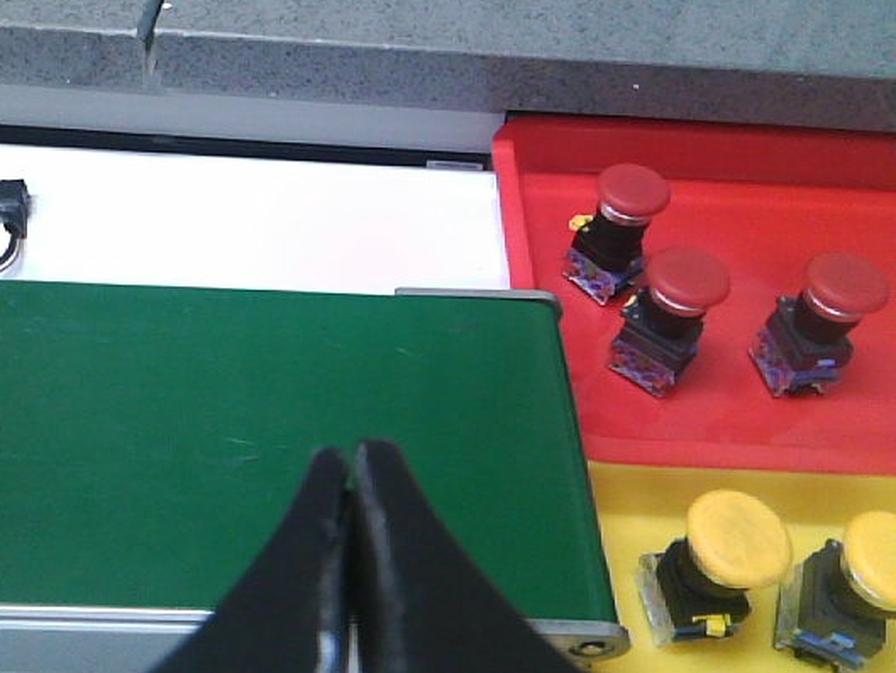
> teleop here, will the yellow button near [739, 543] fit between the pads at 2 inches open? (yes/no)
Yes
